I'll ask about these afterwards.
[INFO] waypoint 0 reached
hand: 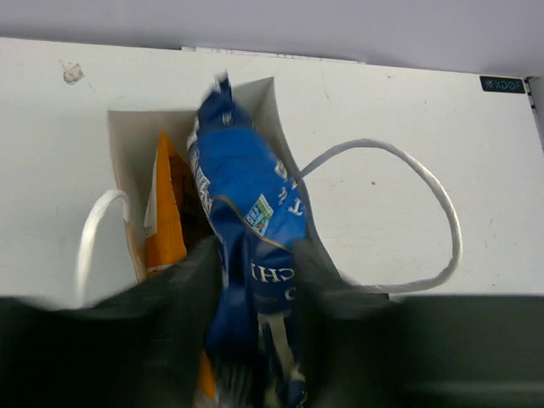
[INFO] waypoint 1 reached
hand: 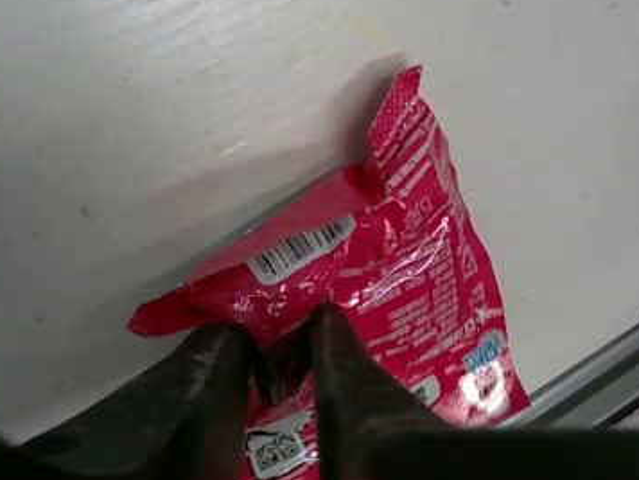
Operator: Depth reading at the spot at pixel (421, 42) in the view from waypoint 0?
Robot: 55.1 centimetres, roughly.
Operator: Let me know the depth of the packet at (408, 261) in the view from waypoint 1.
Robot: It's roughly 15.5 centimetres from the lens.
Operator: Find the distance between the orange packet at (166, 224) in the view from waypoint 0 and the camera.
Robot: Estimated at 20.6 centimetres.
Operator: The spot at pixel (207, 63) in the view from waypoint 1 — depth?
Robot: About 12.7 centimetres from the camera.
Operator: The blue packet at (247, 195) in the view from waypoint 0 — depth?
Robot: It's 14.7 centimetres away.
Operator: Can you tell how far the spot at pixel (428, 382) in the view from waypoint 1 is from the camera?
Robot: It's about 17.3 centimetres away.
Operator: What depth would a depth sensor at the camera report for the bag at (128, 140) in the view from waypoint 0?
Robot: Roughly 20.3 centimetres.
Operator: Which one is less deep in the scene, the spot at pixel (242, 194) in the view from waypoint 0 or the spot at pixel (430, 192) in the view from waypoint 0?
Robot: Should be the spot at pixel (242, 194) in the view from waypoint 0.
